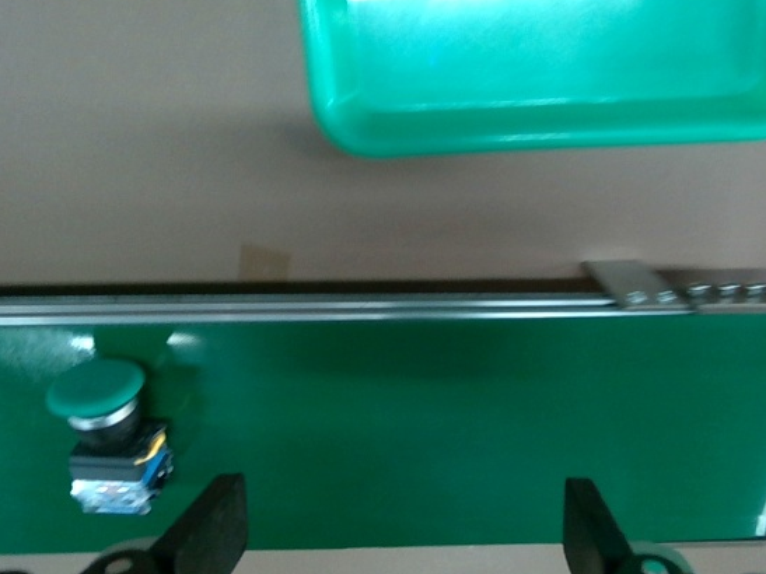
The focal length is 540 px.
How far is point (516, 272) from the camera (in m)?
0.325
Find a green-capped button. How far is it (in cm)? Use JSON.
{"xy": [95, 387], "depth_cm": 25.9}
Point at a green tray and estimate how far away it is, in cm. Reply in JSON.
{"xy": [437, 53], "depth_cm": 27.7}
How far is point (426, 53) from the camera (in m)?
0.277
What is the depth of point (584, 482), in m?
0.143
